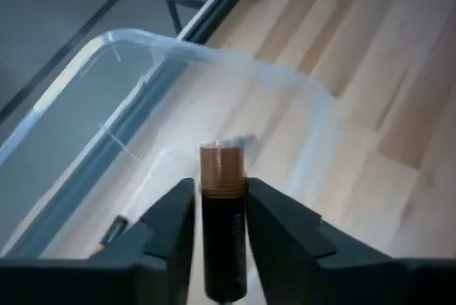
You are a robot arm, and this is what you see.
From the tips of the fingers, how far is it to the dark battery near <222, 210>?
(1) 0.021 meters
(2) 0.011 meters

2

